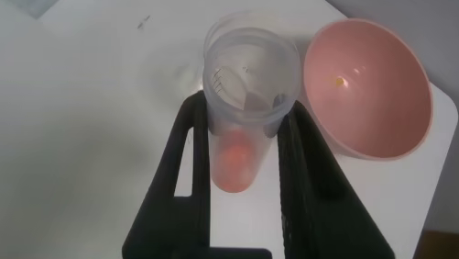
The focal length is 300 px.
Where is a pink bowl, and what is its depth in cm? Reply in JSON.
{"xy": [366, 81], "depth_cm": 35.2}
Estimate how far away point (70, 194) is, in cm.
27.0
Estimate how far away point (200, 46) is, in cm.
34.1
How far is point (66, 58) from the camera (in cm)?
30.0
